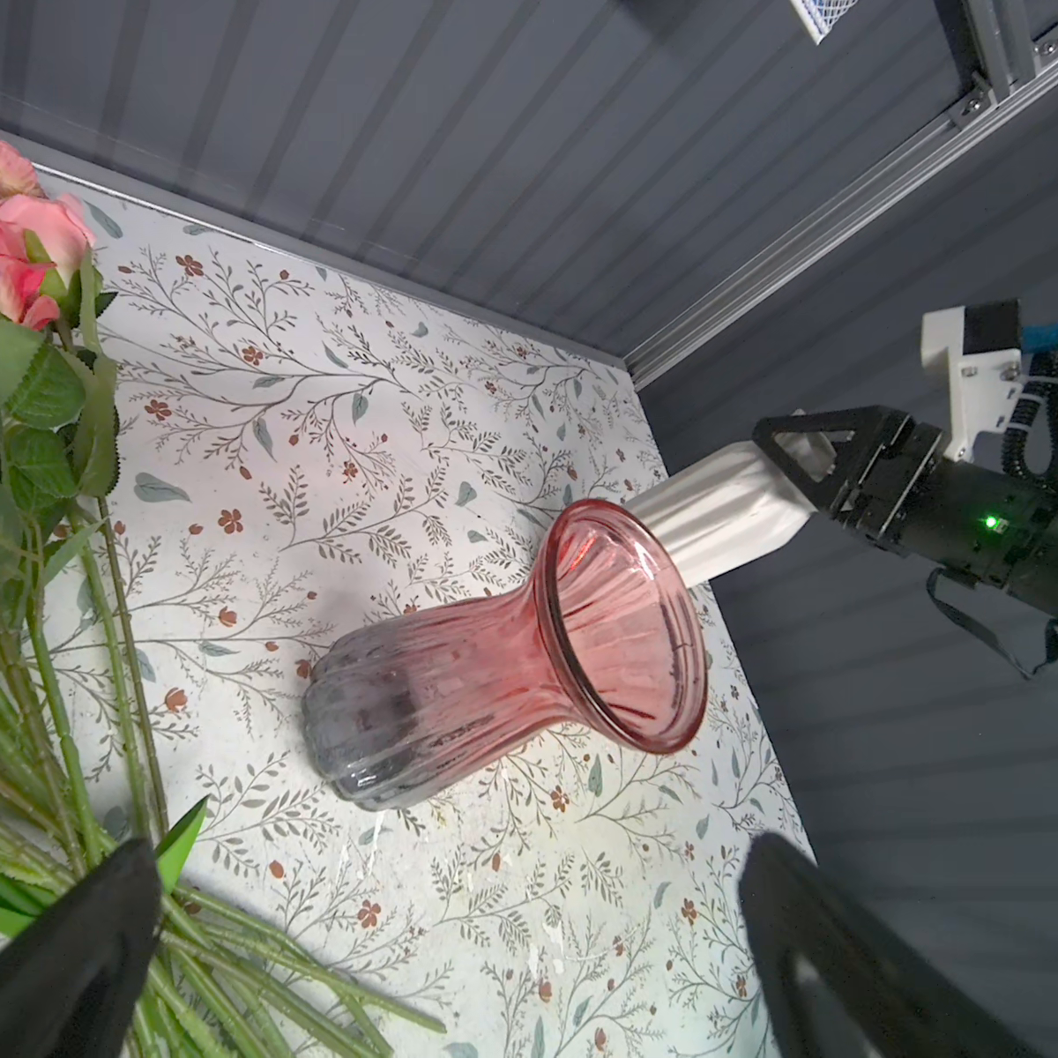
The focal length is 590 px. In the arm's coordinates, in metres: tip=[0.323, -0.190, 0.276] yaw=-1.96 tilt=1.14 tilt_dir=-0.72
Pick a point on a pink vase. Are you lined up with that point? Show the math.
Pink vase: pixel (435, 689)
Going straight down, the gripper lands at: (108, 918)
Offset right in the image ≈ 0.094 m
Offset up in the image ≈ 0.084 m
Image right, in the arm's axes = (cos(yaw), sin(yaw)) = (cos(-1.96), sin(-1.96)) = (-0.379, -0.925)
Image up, in the arm's axes = (-sin(yaw), cos(yaw)) = (0.925, -0.379)
Move = offset right × image right + offset up × image up = 0.094 × (-0.379, -0.925) + 0.084 × (0.925, -0.379) = (0.042, -0.119) m
Goal = tip + move = (0.323, -0.190) + (0.042, -0.119) = (0.365, -0.309) m
Distance to move = √(0.042² + (-0.119)²) = 0.126 m
Lined up (within 0.02 m)? 0.126 ≥ 0.02, so no
